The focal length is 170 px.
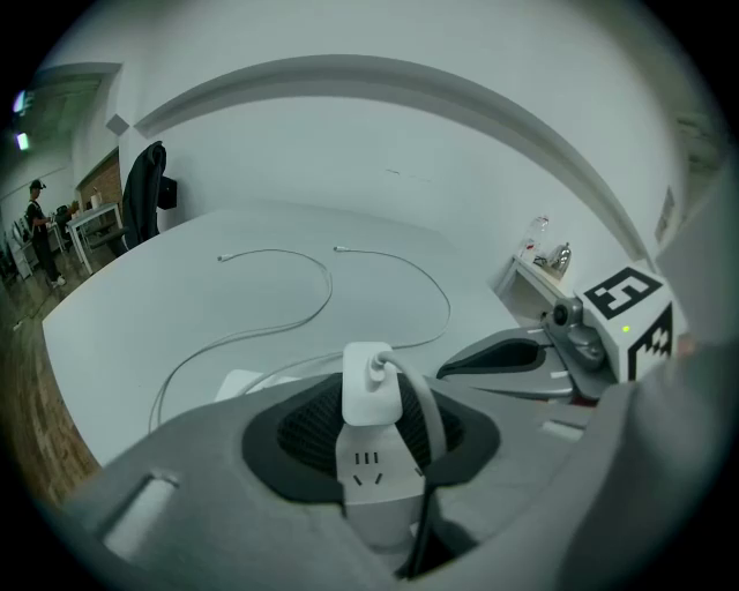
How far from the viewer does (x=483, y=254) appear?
3.184 ft

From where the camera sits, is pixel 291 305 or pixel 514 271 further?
pixel 514 271

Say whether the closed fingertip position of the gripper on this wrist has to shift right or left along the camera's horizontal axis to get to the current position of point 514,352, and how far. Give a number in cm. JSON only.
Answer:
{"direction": "right", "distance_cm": 12.7}

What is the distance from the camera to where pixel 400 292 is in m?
0.326

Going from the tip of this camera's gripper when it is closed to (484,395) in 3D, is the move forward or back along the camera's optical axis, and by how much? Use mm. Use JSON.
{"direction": "back", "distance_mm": 43}

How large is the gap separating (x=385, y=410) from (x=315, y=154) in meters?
1.115

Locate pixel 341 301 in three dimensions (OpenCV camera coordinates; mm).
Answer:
(-44, 14, 269)

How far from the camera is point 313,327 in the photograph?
218mm

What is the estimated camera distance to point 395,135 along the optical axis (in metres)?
0.696

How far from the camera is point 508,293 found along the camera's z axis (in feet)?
3.399

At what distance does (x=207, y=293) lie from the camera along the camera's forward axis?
214 millimetres

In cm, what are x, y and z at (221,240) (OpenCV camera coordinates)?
(-37.6, -13.3, 35.5)

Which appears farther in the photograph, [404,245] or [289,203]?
[289,203]

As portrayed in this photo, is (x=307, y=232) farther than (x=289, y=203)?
No

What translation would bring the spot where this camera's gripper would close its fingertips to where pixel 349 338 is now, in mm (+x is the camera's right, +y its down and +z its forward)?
(-33, 5, 106)

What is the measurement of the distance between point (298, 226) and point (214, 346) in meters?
0.452

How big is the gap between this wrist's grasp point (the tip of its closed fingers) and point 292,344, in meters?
0.126

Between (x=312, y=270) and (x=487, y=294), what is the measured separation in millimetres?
425

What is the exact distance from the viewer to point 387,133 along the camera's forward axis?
69.4 centimetres

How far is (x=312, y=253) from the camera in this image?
0.381 metres

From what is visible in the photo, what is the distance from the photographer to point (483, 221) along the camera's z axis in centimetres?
86.6

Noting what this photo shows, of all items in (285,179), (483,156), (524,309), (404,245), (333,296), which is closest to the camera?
(333,296)

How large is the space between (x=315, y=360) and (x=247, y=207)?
82.0 cm

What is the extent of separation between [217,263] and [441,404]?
40.8cm

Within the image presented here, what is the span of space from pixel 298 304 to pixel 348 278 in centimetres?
11.3

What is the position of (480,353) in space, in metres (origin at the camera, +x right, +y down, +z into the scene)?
(0.104, 0.056, 0.141)

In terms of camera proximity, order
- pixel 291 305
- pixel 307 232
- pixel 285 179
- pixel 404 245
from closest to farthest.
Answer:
pixel 291 305
pixel 307 232
pixel 404 245
pixel 285 179
